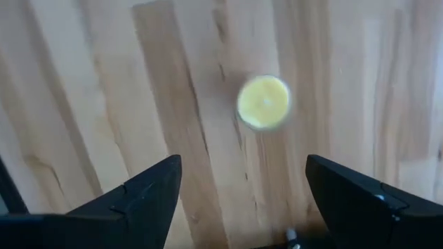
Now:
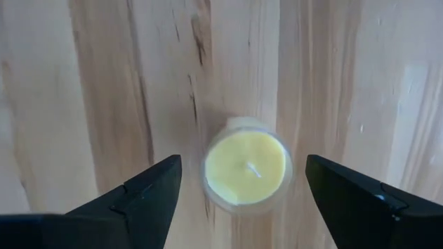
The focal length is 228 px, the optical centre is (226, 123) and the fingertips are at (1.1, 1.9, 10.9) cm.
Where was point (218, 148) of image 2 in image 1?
[244, 92]
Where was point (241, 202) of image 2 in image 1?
[262, 125]
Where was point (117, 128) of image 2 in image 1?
[172, 94]
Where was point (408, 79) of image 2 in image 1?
[368, 31]
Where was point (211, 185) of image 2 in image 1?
[242, 116]
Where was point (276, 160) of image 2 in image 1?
[282, 94]
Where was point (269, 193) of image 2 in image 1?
[280, 116]
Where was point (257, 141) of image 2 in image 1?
[268, 84]
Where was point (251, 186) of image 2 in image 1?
[268, 114]
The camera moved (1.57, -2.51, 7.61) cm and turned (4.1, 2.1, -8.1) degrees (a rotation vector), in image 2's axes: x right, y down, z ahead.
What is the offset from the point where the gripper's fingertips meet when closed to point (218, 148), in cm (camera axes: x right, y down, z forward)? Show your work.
In image 1: (244, 92)
Lens distortion: small
With the camera's turn undone = (244, 92) rotated by (-4.1, -2.1, 8.1) degrees = (239, 111)
Parallax in y = 111 - 148 = -37 px
Pixels from centre = 111 - 123 = -12 px
Depth = (focal length * move down - pixels from centre * move ahead) / parallax = (228 * (-2.51) - (-12) * 7.61) / (-37) = (-572.28 - (-91.32)) / (-37) = -480.96 / (-37) = 13.0 cm
Right of the camera = (x - centre x) * depth / focal length = (218 - 226) * 13.0 / 228 = -0.5 cm
Down from the camera = (y - centre y) * depth / focal length = (148 - 123) * 13.0 / 228 = 1.4 cm
From the fingertips = (right, down, depth) - fingertips = (-0.5, 1.4, 13.0) - (1.1, 1.9, 10.9) = (-1.6, -0.5, 2.1) cm
Between the fingers? no
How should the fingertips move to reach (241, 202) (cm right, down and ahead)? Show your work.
In image 1: (262, 125)
Lens distortion: small
With the camera's turn undone = (262, 125) rotated by (-4.1, -2.1, 8.1) degrees = (252, 146)
Parallax in y = 146 - 202 = -56 px
Pixels from centre = 146 - 123 = 23 px
Depth = (focal length * move down - pixels from centre * move ahead) / parallax = (228 * (-2.51) - 23 * 7.61) / (-56) = (-572.28 - 175.03) / (-56) = -747.31 / (-56) = 13.3 cm
Right of the camera = (x - centre x) * depth / focal length = (241 - 226) * 13.3 / 228 = 0.9 cm
Down from the camera = (y - centre y) * depth / focal length = (202 - 123) * 13.3 / 228 = 4.6 cm
From the fingertips = (right, down, depth) - fingertips = (0.9, 4.6, 13.3) - (1.1, 1.9, 10.9) = (-0.2, 2.7, 2.4) cm
Between the fingers? no
